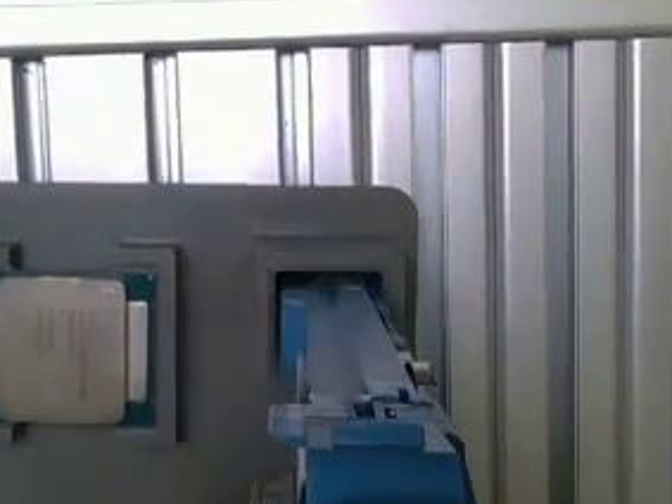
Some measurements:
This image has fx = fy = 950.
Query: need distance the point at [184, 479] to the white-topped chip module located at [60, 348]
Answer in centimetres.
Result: 5.5
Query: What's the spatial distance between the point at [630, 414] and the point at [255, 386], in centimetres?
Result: 11.7
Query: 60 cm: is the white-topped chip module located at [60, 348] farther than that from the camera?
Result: nope
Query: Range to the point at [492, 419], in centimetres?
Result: 29.4
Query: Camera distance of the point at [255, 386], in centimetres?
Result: 28.1
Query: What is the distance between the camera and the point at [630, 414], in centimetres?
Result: 29.9
